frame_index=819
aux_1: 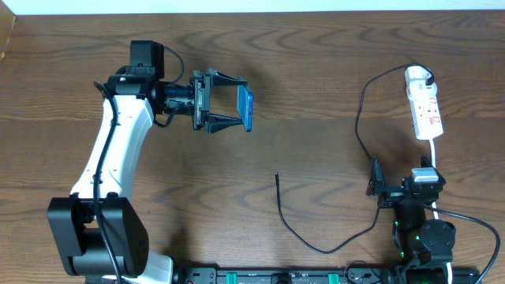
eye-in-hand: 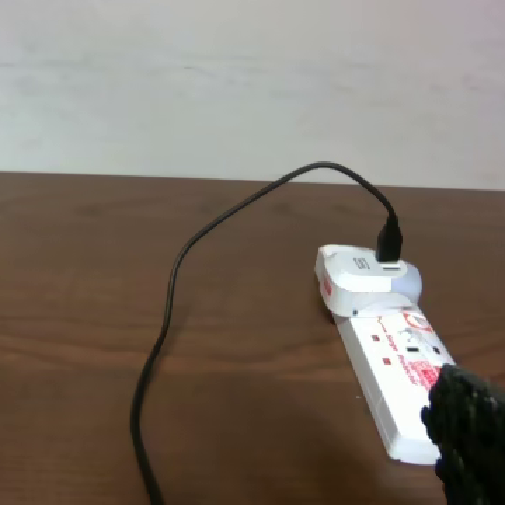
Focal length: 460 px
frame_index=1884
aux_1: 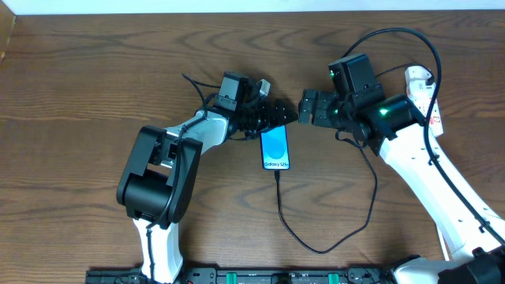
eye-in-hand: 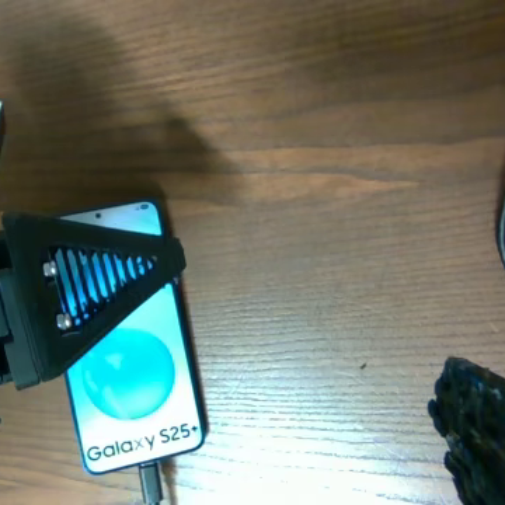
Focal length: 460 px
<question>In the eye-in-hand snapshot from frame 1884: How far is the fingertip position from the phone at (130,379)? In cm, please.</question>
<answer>19.6 centimetres</answer>
